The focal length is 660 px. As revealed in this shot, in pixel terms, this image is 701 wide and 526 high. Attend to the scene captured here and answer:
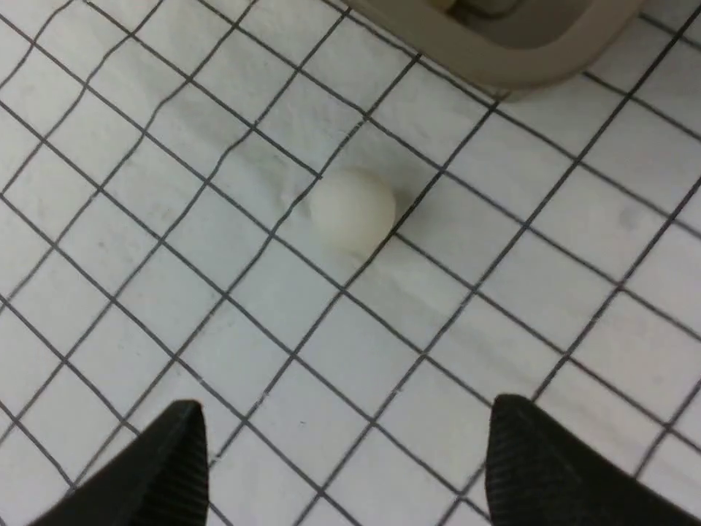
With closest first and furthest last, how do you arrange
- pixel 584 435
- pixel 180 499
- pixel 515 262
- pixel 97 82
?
pixel 180 499 → pixel 584 435 → pixel 515 262 → pixel 97 82

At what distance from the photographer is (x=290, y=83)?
13.88 inches

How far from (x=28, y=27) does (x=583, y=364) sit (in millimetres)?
359

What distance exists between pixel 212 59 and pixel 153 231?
0.10m

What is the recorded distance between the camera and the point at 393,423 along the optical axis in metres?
0.30

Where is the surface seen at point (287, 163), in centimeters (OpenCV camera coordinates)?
(-3.3, -5.2, 34.2)

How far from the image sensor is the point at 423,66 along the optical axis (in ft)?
1.12

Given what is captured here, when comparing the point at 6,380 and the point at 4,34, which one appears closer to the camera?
the point at 6,380

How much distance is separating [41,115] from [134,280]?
11.8 cm

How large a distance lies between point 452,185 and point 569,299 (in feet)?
0.25

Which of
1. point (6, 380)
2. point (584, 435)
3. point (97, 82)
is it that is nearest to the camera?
point (584, 435)

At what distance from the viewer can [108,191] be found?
35.6 centimetres

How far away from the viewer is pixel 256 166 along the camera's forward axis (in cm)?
34.4

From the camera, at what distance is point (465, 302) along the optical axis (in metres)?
0.31

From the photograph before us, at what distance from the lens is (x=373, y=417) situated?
0.995ft

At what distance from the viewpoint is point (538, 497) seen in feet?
0.30

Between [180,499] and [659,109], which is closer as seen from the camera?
[180,499]

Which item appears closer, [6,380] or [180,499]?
[180,499]

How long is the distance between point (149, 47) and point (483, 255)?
0.721ft

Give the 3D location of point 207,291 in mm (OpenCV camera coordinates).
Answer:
(-73, 15, 332)

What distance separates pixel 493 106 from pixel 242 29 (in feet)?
0.47

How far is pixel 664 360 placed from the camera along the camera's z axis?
0.29m

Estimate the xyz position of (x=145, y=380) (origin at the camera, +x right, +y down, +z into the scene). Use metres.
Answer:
(-0.102, 0.059, 0.327)
